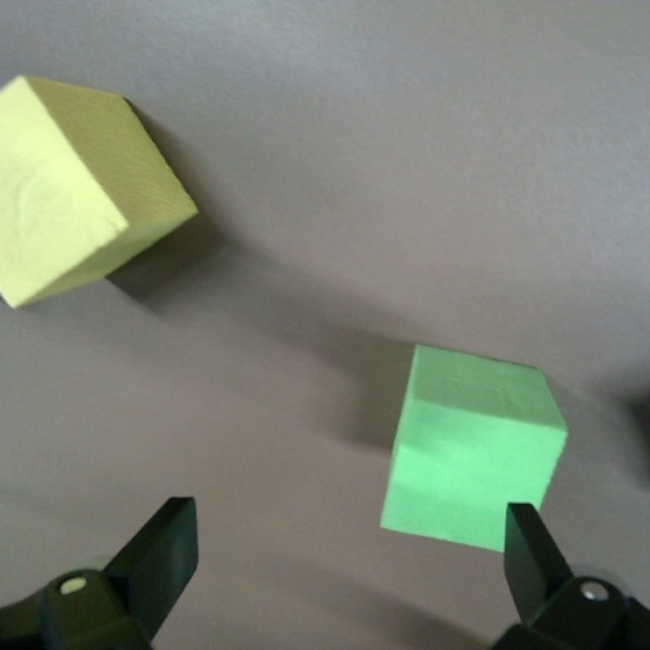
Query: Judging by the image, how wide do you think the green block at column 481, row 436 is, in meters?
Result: 0.061 m
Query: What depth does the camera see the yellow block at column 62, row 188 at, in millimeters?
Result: 186 mm
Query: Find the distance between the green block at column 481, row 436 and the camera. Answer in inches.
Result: 7.8 in
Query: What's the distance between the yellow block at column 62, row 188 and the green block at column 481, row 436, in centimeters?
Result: 17.7 cm
